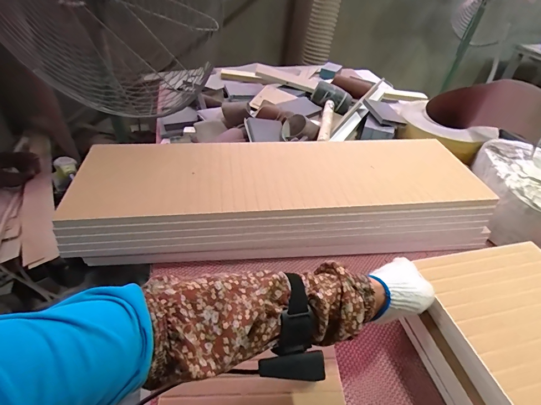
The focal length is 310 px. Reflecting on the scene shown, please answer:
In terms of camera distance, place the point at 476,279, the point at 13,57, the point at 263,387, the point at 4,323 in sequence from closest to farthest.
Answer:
1. the point at 4,323
2. the point at 263,387
3. the point at 476,279
4. the point at 13,57

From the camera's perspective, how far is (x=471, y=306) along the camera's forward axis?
15.92 inches

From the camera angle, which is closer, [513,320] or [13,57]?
[513,320]

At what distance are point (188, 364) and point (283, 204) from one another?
0.342 meters

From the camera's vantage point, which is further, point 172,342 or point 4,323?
point 172,342

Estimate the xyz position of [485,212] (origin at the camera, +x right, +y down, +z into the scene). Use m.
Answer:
(0.403, 0.019, 0.579)

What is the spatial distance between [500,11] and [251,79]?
1.413 metres

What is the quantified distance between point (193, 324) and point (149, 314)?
42mm

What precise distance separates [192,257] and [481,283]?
0.458m

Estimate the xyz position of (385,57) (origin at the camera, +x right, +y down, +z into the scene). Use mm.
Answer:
(738, -930, 1979)

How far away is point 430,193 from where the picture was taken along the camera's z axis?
0.664 meters

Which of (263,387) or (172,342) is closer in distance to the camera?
(172,342)

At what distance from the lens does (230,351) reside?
271 millimetres

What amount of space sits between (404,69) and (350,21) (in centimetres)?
49.6

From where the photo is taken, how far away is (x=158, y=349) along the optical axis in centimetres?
24.3

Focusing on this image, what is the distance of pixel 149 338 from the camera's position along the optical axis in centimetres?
23.6

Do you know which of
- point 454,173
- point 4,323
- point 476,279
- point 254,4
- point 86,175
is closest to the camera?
point 4,323

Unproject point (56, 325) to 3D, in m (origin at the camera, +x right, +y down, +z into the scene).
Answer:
(-0.140, 0.080, 0.201)

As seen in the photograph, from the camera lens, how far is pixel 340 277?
338 mm

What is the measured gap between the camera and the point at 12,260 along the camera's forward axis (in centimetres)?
87.1

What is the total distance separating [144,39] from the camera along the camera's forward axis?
105.0cm

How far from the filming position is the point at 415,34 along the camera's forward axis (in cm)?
188.7

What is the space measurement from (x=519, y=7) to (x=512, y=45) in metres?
0.538
